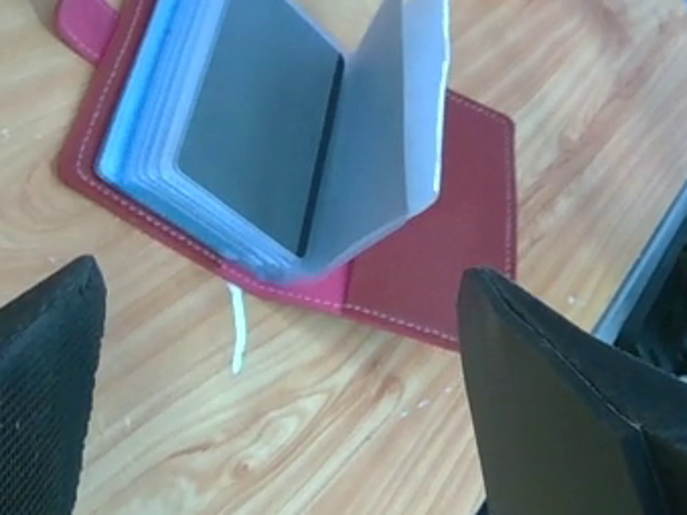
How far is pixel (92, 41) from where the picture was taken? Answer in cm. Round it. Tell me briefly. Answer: Roughly 25 centimeters from the viewpoint.
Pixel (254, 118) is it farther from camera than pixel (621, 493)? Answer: Yes.
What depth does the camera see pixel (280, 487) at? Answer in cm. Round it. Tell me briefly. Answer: Estimated at 26 centimeters.
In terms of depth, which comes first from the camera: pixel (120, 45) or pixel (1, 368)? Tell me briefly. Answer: pixel (1, 368)
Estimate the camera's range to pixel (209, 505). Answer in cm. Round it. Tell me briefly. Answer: Around 24 centimeters.
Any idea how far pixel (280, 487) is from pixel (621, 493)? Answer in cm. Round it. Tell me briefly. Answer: About 19 centimeters, straight-line.
